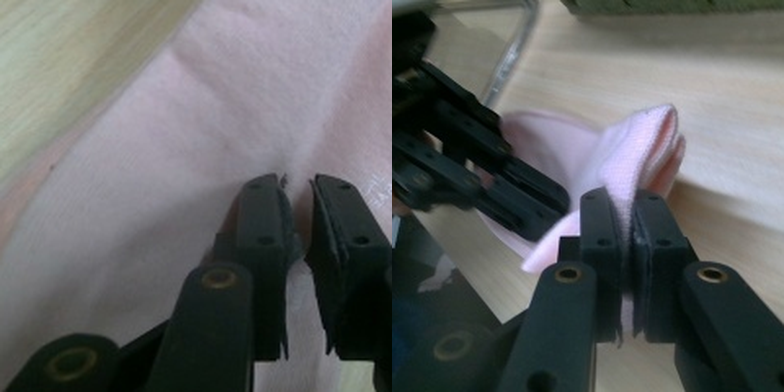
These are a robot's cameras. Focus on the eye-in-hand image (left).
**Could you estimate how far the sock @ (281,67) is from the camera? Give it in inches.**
The camera is 4.0 in from the sock @ (281,67).

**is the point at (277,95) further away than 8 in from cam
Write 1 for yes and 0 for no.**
0

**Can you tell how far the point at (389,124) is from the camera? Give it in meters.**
It's about 0.109 m away.

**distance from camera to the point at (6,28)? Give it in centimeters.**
It's 9.6 cm away.

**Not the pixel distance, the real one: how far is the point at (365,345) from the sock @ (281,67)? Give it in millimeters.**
That's roughly 65 mm.

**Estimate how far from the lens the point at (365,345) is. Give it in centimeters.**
6.8 cm, roughly.

